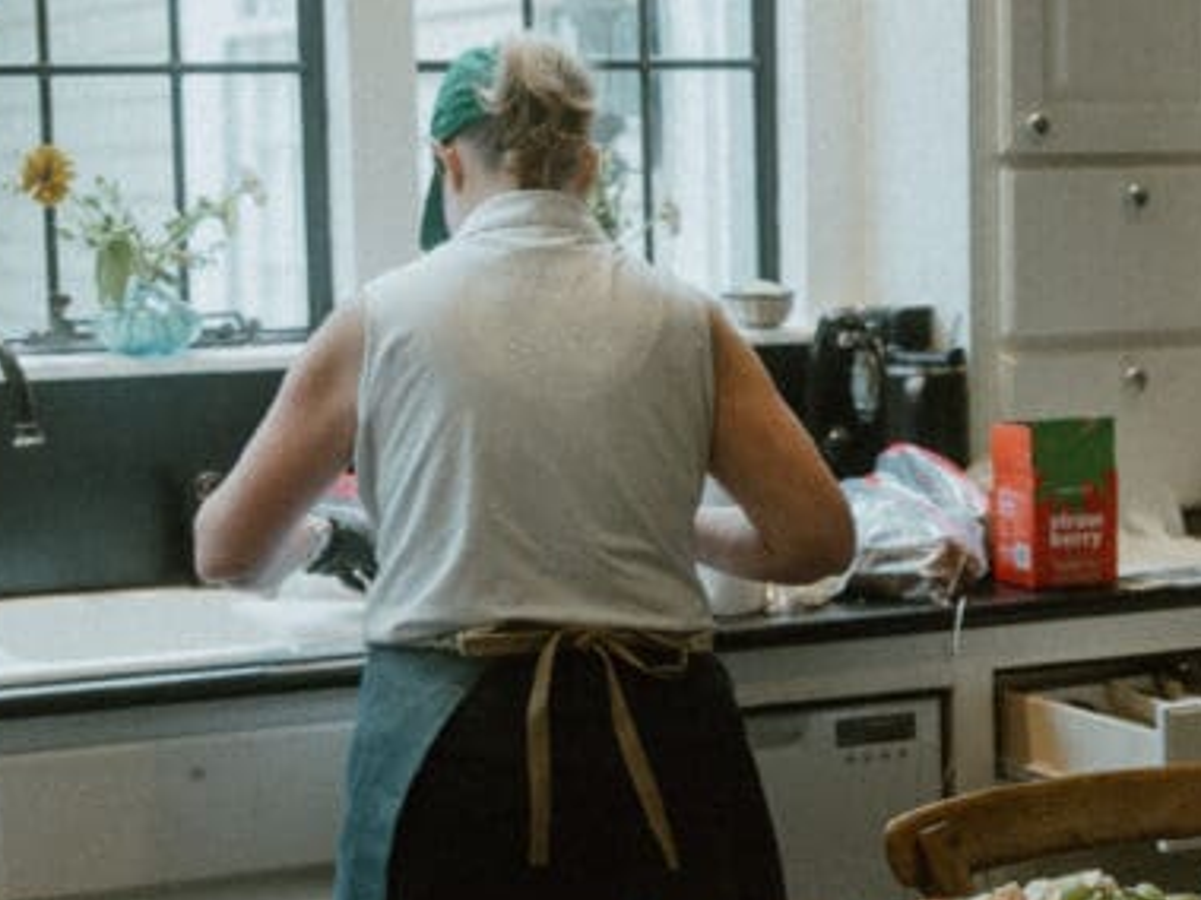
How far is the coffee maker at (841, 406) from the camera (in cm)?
437.1
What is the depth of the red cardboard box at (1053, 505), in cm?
394.1
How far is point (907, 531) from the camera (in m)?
3.949
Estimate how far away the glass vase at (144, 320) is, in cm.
401.6
